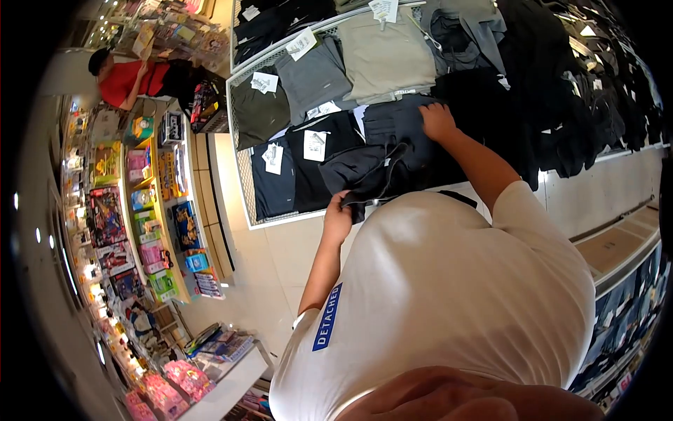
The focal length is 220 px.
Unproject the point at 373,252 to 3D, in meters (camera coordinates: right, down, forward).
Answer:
(0.045, 0.077, 0.365)

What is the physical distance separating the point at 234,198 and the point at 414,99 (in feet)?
5.770

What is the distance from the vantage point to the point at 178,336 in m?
2.476

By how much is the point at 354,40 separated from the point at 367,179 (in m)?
0.501

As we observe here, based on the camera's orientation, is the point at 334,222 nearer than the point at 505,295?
No

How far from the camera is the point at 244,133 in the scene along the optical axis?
2.703 ft

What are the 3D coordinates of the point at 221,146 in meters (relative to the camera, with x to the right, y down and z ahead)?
(-1.194, -0.580, 1.756)

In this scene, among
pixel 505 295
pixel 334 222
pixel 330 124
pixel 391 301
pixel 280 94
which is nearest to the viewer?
pixel 505 295

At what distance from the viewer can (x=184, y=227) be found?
1.511 metres

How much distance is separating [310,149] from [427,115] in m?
0.428

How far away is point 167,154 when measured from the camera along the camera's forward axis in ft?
4.569

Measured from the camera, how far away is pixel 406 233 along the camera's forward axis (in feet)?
1.150

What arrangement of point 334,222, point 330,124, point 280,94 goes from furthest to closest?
point 280,94, point 330,124, point 334,222

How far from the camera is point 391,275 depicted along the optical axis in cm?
29.3

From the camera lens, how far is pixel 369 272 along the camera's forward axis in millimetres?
331

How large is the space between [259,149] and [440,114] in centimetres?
74.1

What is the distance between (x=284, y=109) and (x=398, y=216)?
0.690 metres

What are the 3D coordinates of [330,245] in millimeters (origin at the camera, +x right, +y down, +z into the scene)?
(-38, 89, 504)

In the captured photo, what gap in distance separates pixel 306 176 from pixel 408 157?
38.3 centimetres

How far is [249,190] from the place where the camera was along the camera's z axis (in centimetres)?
87.4

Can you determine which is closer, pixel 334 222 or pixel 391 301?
pixel 391 301

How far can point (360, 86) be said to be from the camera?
2.080 ft
